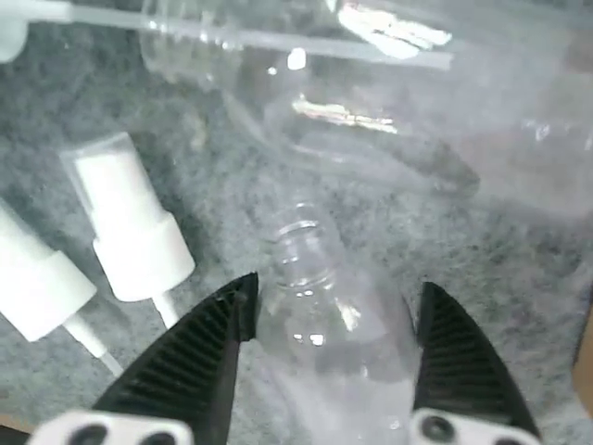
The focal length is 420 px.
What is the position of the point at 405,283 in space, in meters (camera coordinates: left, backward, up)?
(-0.032, -0.135, -0.019)

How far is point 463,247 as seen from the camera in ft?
0.425

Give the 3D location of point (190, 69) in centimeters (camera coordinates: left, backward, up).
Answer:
(3.0, -10.9, 4.0)

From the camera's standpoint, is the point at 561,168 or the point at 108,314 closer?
the point at 561,168

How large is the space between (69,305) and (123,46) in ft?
0.232

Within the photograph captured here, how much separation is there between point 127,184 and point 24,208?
43 mm

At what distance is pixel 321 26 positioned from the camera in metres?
0.104

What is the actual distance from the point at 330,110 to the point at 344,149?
0.011 m

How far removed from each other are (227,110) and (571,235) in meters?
0.109

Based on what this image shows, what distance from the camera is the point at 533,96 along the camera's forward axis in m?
0.109

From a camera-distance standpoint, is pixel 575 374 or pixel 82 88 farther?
pixel 575 374

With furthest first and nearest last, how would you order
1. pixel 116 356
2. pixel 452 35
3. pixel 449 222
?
pixel 116 356, pixel 449 222, pixel 452 35

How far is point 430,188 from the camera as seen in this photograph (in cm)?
12.1

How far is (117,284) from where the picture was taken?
113 mm

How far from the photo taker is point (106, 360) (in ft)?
0.500

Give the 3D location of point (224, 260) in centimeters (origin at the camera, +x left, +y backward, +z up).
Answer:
(2.6, -13.2, -1.2)

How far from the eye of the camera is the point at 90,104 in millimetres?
113

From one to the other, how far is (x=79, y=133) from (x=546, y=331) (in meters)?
0.160

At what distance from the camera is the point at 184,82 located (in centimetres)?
11.1

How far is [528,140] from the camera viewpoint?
114mm

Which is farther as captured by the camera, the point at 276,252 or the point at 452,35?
the point at 276,252

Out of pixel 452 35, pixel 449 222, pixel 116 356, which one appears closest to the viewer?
pixel 452 35

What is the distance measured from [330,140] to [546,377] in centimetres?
11.8
